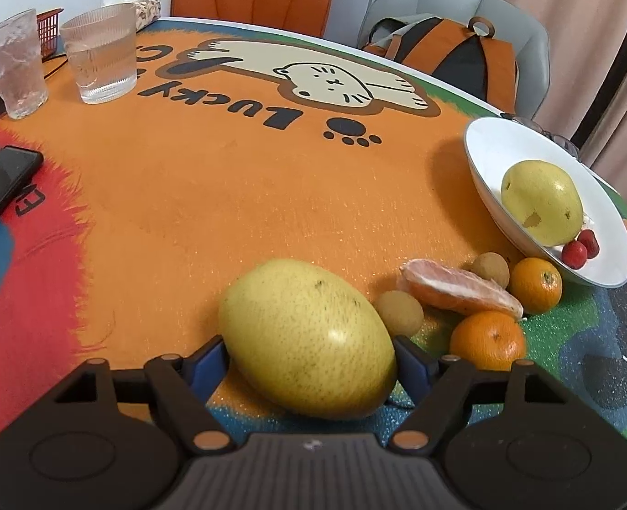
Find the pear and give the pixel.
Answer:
[540, 202]

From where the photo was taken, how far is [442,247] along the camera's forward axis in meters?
0.229

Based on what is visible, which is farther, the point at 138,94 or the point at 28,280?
the point at 138,94

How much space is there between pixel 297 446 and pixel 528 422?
49 mm

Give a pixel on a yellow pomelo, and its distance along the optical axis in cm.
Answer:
(308, 337), 11.2 cm

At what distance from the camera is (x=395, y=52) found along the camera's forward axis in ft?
1.983

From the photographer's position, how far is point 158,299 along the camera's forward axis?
0.577 ft

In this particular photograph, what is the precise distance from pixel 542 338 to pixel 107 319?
28.0 centimetres

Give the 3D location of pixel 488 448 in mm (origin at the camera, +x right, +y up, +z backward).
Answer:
(33, -37, -51)

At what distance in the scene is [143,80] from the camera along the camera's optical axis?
0.324m

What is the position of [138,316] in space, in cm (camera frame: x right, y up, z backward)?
(-9.6, -3.3, -16.8)

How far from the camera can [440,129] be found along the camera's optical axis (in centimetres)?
33.3

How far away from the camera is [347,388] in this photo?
0.110 meters

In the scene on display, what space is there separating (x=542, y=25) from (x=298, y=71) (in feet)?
2.222

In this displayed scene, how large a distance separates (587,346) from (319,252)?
22.4cm

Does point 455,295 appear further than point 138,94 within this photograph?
No

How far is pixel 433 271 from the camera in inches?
6.86

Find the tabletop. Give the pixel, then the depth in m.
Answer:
(224, 192), 0.230 m

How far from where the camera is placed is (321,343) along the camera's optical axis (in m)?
0.111

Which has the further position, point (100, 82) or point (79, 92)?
point (79, 92)
